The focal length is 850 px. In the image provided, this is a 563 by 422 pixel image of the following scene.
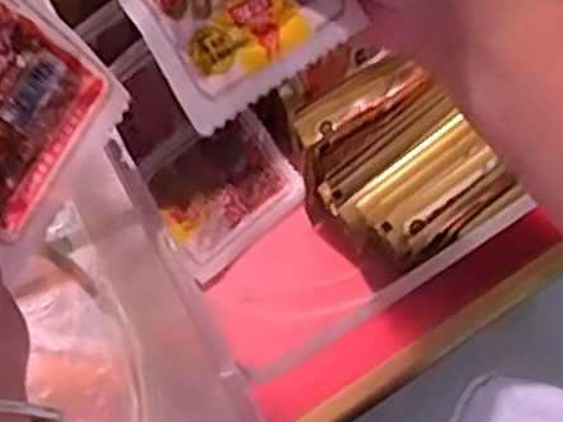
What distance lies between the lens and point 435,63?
371 millimetres

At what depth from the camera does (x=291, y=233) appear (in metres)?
0.64

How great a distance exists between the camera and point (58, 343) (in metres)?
0.47

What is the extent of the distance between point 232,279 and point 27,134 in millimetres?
344

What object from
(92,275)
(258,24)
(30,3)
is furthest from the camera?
(92,275)

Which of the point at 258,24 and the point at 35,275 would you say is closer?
the point at 258,24

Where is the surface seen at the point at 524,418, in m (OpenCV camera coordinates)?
(0.120, 0.105, 0.445)

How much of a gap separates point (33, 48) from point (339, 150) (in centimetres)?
31.9

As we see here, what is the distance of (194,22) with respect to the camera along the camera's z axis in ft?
1.06

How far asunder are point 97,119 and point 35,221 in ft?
0.15

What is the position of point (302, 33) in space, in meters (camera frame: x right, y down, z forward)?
(0.007, -0.069, 0.341)

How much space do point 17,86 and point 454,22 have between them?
17.4cm

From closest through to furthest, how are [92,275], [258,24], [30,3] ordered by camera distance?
[30,3] → [258,24] → [92,275]

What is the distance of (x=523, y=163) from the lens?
373 mm

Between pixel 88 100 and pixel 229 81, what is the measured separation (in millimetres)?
56

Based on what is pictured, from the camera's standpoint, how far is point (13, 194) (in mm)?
278

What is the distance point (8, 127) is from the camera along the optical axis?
28.1cm

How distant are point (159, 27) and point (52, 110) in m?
0.05

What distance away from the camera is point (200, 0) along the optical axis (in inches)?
12.75

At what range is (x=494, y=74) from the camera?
360mm

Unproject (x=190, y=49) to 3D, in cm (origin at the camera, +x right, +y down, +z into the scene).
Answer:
(-3.5, -6.1, 32.2)
